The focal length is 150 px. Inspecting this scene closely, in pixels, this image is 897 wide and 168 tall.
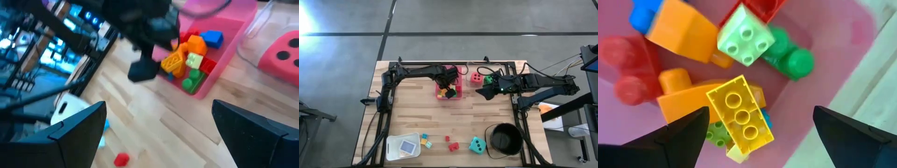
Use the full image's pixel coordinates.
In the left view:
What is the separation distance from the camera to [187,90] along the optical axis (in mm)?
384

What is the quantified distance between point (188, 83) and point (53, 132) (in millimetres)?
344

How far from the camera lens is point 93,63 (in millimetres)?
696

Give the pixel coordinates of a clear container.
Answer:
(261, 28)

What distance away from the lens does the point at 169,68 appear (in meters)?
0.41

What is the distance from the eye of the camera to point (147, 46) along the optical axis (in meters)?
0.31

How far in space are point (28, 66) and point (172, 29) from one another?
1610 mm

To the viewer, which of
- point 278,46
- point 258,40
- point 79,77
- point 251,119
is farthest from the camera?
point 79,77

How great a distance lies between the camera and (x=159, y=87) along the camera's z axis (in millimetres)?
472

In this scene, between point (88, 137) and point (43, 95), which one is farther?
point (43, 95)

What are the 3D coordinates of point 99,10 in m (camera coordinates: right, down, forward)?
(-0.074, -0.110, 0.227)

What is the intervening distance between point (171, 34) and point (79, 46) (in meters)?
0.42

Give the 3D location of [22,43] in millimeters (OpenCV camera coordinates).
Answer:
(-1223, -390, 1457)

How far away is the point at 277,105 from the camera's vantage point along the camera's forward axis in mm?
297

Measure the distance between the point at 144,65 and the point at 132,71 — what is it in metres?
0.03

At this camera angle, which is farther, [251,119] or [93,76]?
[93,76]

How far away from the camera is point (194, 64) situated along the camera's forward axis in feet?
1.21

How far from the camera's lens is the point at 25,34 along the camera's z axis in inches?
53.62
